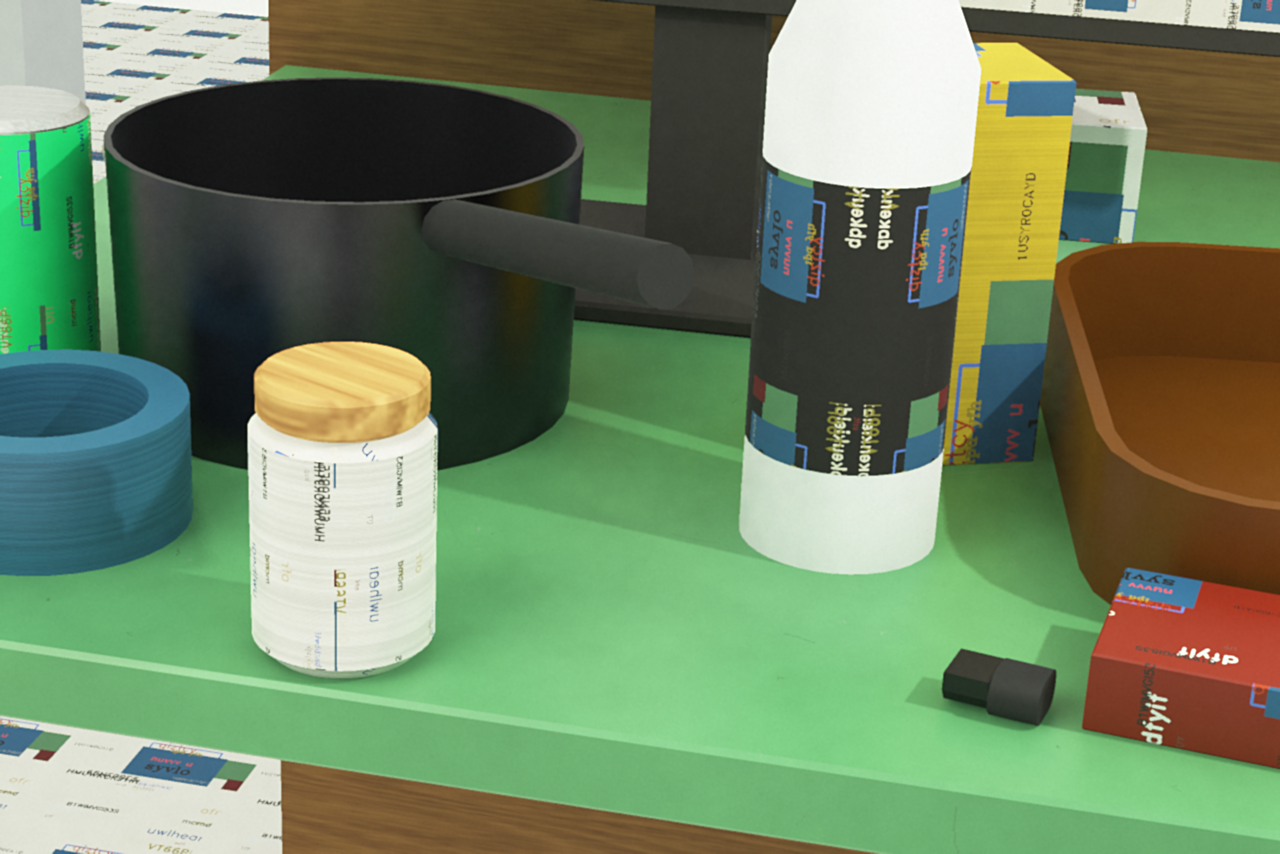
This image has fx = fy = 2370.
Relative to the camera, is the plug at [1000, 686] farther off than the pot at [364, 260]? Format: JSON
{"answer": false}
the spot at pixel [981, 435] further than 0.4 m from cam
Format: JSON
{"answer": true}
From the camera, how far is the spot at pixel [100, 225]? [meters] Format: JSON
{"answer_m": 1.242}
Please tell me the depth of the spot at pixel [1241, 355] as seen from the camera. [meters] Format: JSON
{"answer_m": 1.114}
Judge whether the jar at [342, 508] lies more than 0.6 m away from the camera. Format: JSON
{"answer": true}
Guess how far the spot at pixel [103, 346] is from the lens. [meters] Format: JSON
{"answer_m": 1.076}
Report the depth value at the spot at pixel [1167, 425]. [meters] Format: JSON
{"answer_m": 1.034}
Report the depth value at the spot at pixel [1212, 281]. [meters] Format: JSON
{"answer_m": 1.101}
